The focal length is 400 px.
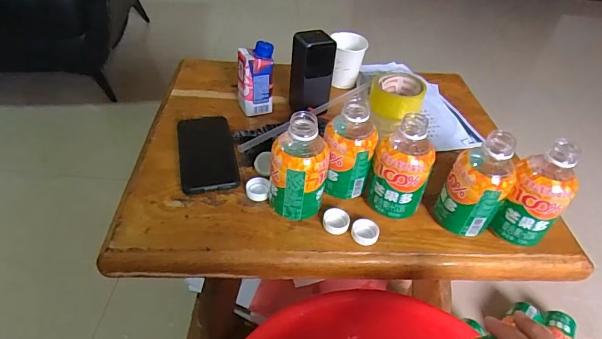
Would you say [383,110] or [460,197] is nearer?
[460,197]

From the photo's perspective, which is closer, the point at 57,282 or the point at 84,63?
the point at 57,282

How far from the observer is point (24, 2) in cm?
128.4

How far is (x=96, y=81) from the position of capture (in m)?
1.446

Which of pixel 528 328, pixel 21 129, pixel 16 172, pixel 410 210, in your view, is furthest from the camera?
pixel 21 129

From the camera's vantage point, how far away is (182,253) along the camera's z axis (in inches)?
17.94

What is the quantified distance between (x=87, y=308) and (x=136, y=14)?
159.7cm

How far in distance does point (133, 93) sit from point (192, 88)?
42.37 inches

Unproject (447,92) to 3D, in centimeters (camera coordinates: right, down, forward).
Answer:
(29.2, -15.3, 79.3)

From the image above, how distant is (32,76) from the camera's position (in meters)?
1.418

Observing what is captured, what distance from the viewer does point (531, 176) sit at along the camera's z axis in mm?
445

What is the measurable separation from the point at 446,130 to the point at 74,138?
1.133m

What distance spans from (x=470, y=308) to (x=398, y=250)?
2.091 ft

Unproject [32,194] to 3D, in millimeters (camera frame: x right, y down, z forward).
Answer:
(-721, 66, 1069)

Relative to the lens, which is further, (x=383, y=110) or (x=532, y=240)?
(x=383, y=110)

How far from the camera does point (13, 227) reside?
39.47 inches

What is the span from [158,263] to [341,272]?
211 mm

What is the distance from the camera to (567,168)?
16.78 inches

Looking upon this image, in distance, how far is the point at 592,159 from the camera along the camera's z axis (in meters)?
1.402

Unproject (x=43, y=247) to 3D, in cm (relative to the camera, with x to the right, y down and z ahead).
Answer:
(-63.2, 19.1, 97.6)

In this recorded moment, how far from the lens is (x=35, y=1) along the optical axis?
1.282m

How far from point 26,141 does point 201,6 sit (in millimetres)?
1245

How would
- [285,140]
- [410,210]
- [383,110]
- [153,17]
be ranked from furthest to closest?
1. [153,17]
2. [383,110]
3. [410,210]
4. [285,140]
